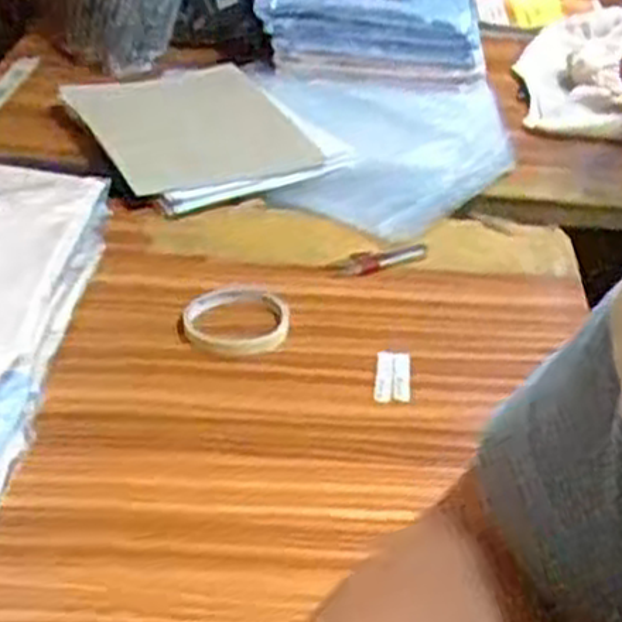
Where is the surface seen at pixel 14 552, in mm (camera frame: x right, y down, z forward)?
(-185, 152, 695)

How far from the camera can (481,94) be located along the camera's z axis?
1298mm

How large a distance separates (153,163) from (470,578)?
1.171 metres

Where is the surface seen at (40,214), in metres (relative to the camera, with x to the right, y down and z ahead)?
(-0.209, -0.074, 0.870)

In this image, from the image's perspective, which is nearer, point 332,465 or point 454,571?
point 454,571

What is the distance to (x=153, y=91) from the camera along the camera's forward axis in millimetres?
1245

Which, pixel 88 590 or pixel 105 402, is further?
pixel 105 402

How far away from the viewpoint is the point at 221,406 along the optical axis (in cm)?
82.2

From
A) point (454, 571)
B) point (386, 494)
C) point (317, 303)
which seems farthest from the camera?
point (317, 303)

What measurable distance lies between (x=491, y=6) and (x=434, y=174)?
0.530m

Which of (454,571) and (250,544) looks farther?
(250,544)

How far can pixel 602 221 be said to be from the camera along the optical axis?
1099 mm

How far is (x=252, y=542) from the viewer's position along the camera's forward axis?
711 millimetres

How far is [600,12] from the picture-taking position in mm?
1455

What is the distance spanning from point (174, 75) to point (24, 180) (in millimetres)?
378

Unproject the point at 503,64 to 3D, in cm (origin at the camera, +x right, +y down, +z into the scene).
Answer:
(25.0, -31.9, 139.3)

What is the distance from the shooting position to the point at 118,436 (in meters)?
0.793

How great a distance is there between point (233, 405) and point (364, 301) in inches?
6.80

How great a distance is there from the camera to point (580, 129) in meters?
1.243

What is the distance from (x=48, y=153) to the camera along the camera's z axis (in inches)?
45.78

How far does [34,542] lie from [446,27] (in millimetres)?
852

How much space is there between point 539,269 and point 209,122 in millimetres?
534

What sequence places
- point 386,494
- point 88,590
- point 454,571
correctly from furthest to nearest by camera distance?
point 386,494
point 88,590
point 454,571
